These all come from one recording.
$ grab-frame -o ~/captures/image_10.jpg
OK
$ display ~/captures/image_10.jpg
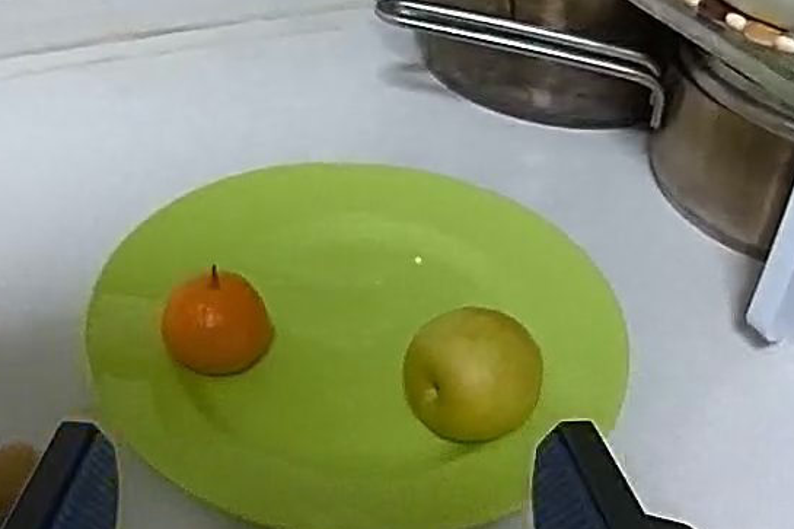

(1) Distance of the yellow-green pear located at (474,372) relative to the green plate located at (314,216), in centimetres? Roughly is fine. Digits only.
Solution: 15
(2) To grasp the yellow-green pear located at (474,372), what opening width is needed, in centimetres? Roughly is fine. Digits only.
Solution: 5
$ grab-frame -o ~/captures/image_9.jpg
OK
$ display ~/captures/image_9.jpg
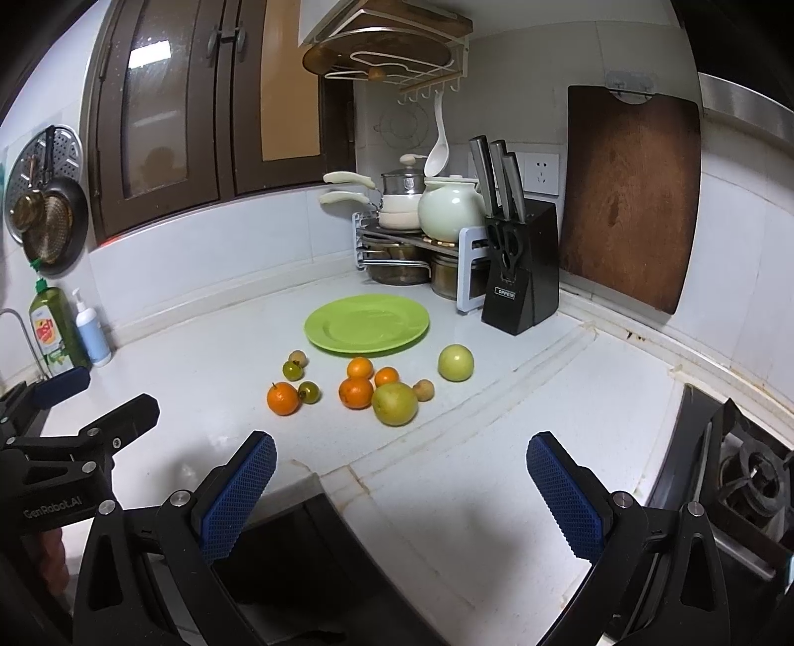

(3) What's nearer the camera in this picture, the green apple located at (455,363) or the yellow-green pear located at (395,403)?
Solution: yellow-green pear
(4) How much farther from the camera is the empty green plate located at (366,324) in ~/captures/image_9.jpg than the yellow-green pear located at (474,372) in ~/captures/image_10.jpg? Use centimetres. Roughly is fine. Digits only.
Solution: 25
